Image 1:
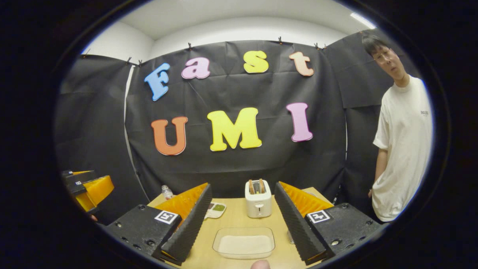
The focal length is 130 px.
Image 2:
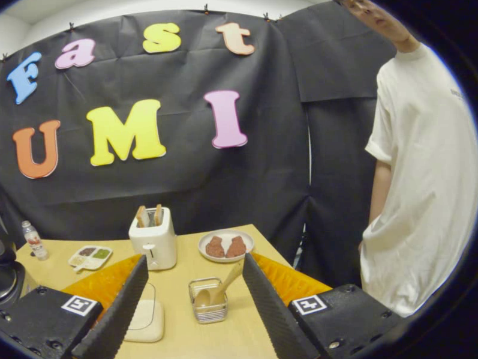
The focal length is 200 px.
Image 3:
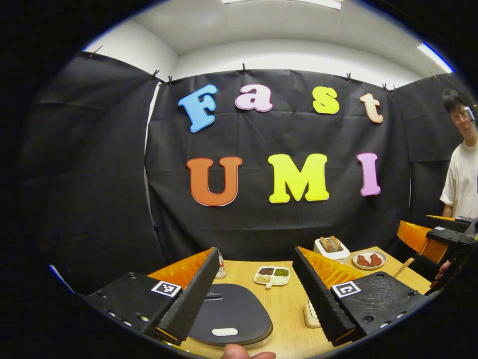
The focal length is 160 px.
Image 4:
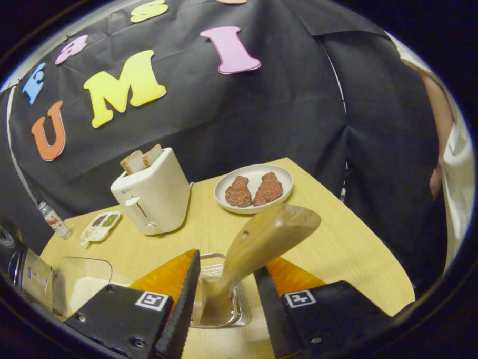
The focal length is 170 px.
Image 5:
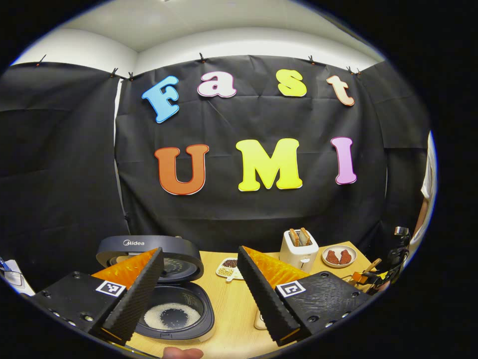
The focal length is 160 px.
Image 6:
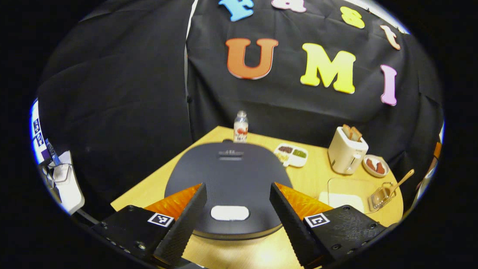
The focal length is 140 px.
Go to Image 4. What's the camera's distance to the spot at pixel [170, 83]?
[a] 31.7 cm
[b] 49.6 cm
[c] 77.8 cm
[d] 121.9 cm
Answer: b
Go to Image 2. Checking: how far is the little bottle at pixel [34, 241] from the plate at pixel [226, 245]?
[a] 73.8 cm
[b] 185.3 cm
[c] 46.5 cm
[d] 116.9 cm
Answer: a
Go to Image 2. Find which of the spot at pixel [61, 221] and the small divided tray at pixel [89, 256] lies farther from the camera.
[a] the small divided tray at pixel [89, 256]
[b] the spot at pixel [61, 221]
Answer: b
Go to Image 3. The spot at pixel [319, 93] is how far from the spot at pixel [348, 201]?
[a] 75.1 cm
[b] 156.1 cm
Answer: a
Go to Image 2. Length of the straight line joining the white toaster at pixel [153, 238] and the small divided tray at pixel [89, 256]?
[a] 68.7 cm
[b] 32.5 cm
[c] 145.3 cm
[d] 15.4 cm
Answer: b
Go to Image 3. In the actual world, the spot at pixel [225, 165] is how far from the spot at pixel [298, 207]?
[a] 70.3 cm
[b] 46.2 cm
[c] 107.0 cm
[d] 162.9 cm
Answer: b
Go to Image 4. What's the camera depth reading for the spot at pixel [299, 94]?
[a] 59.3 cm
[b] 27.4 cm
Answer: a
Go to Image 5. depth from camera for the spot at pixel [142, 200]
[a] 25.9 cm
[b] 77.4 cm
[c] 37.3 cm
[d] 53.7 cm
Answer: b
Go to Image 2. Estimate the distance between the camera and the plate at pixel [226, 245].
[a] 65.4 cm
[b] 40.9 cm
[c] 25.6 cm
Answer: a
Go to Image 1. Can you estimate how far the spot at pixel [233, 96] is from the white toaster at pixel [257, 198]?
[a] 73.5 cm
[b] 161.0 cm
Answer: a
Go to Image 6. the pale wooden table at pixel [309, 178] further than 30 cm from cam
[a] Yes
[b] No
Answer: a
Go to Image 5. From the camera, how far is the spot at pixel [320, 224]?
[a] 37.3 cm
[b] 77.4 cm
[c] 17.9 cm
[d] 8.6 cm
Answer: b
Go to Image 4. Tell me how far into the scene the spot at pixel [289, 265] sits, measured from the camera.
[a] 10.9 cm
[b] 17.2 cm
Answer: a
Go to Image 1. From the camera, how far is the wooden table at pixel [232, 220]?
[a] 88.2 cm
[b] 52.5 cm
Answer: b
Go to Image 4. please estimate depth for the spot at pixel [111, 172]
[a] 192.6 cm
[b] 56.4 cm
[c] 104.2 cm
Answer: b
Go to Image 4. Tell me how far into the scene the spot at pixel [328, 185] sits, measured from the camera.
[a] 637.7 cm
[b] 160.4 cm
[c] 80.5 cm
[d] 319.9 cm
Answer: c
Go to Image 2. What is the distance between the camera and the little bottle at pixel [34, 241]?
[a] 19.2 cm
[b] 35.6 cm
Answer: b
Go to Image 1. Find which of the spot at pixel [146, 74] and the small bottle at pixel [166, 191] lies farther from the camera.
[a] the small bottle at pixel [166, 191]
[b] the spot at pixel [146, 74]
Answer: b
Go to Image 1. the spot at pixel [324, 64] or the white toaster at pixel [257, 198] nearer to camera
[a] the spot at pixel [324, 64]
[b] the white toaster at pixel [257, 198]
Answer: b
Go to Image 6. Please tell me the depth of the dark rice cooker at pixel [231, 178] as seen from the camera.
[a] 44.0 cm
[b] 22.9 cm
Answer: b
